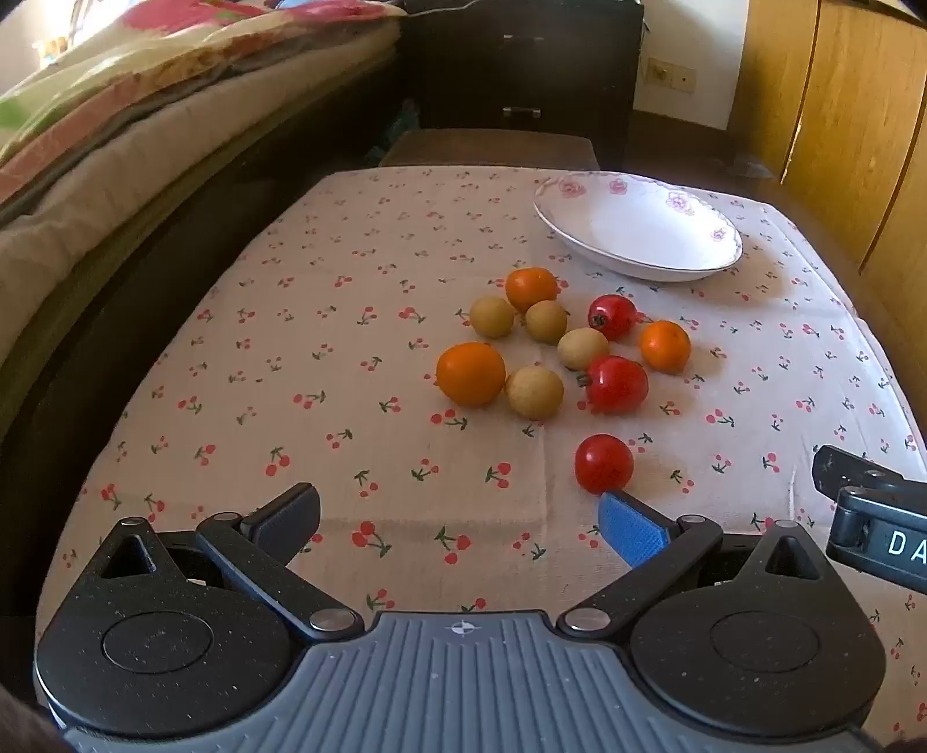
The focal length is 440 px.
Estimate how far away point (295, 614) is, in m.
0.061
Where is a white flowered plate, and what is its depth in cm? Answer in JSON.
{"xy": [645, 228], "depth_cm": 36.1}
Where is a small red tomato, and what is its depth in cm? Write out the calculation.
Location: (613, 314)
Edge pixels: (592, 301), (630, 328)
Apparent size = √((630 - 592)² + (328 - 301)²) = 47 px
Actual size ≈ 3.0 cm
Depth = focal length · actual size / apparent size = 440 · 3.0 / 47 = 28.1 cm
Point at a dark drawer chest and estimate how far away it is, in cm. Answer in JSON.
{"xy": [555, 66], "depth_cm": 80.1}
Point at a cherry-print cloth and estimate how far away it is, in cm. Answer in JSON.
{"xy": [300, 372], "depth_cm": 25.3}
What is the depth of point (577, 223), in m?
0.358
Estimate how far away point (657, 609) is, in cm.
6.0
